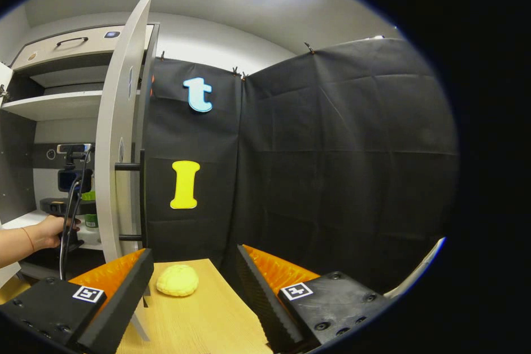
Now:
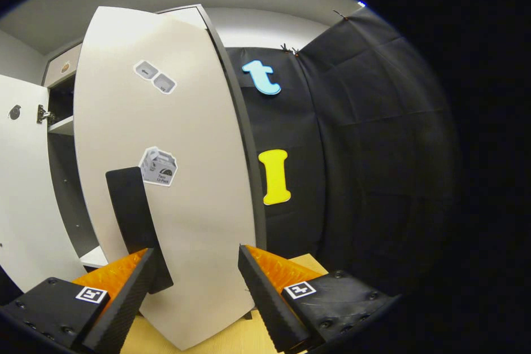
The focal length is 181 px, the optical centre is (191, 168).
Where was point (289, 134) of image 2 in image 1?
[207, 149]
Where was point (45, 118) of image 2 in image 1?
[2, 96]
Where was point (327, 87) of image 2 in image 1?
[258, 114]
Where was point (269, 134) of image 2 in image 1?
[186, 146]
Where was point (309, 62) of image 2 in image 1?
[251, 88]
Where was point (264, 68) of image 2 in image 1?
[204, 86]
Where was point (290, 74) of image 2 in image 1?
[228, 96]
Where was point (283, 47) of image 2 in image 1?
[234, 69]
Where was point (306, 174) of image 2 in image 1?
[214, 187]
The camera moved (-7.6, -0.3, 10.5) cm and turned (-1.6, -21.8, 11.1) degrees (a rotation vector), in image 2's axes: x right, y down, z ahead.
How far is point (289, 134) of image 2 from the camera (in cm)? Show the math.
Match in image 1: (207, 149)
Lens distortion: too large to triangulate
Estimated depth ≈ 86.1 cm
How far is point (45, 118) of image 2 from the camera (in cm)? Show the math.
Match in image 1: (2, 96)
Lens distortion: too large to triangulate
Estimated depth ≈ 35.2 cm
